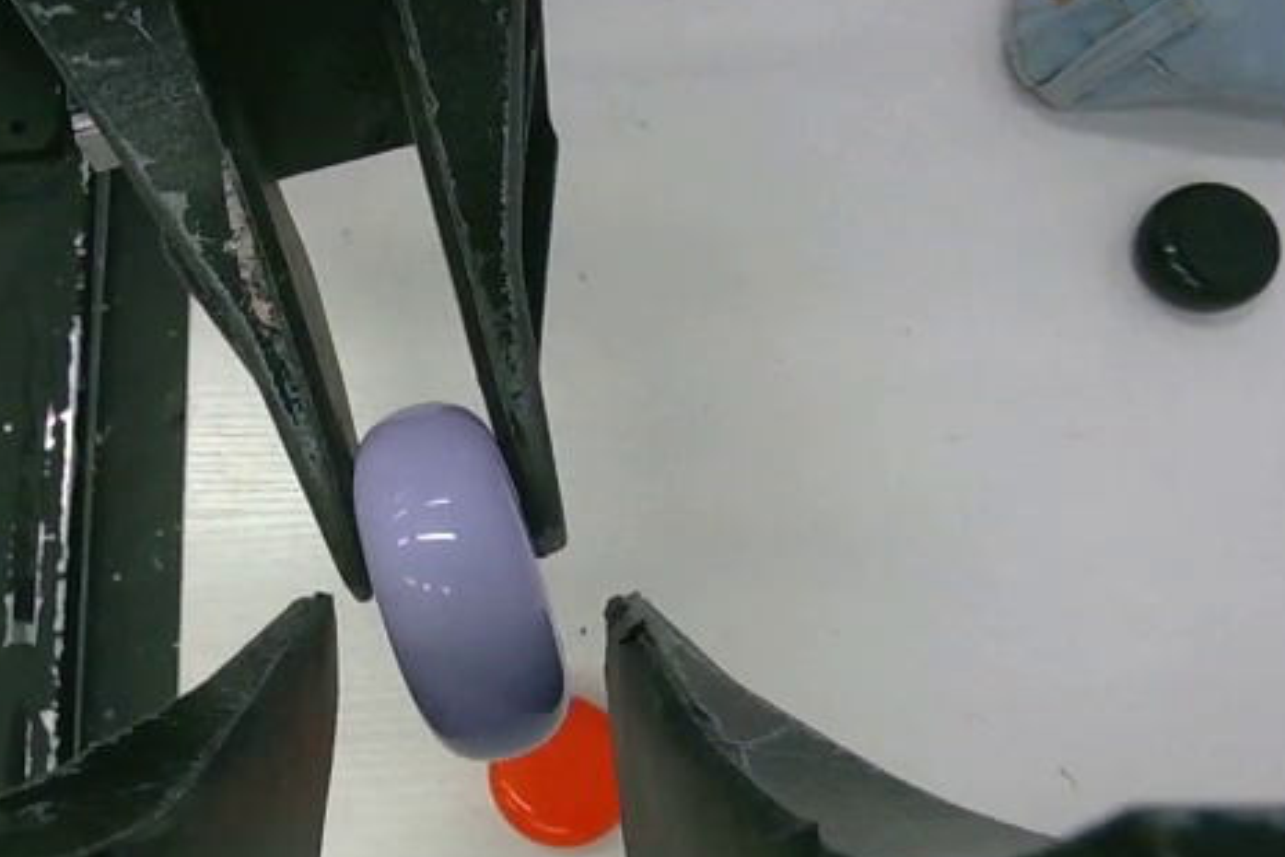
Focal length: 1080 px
Looking at the picture, what's the actual width of the lavender charging case?
Best guess: 2.0 cm.

how far apart the orange disc seen at (556,794) and the lavender charging case seen at (451,562)
Around 24.2 cm.

